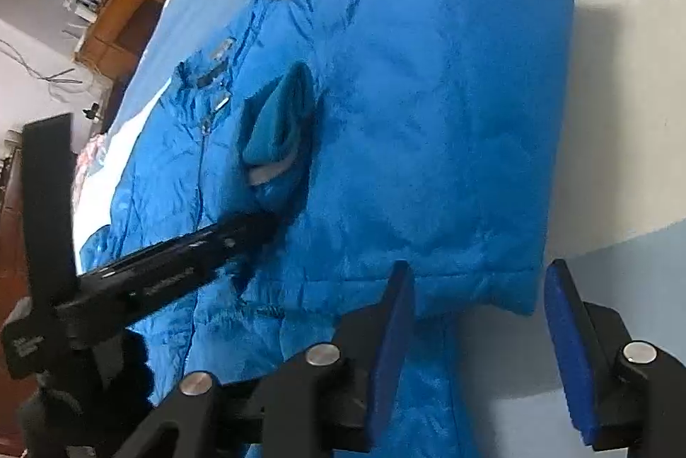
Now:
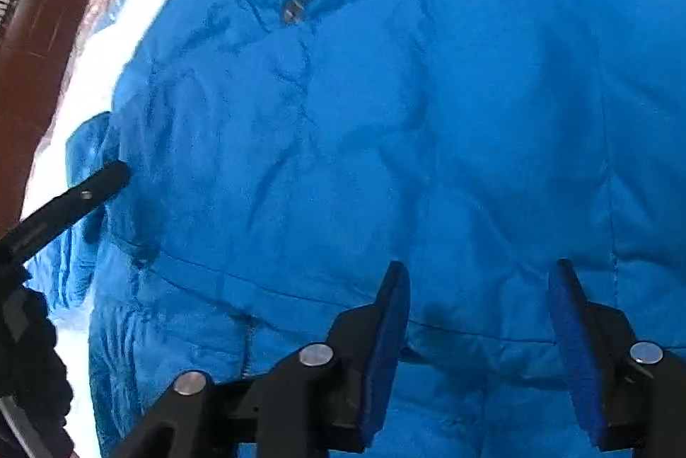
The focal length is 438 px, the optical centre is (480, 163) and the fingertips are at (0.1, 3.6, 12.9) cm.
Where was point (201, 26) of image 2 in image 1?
[160, 148]
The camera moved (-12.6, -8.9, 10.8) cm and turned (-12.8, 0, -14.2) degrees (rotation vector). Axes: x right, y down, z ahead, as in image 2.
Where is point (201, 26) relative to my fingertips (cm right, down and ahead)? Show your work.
Match in image 1: (160, 148)
Lens distortion: too large to triangulate
Estimated depth ~ 25.1 cm
Right of the camera ~ -19.6 cm
Down from the camera ~ -9.6 cm
Offset = (right, down, depth) - fingertips = (-19.6, -9.6, 25.1) - (0.1, 3.6, 12.9) = (-19.7, -13.2, 12.2) cm
Would the fingertips close on that exact spot? no
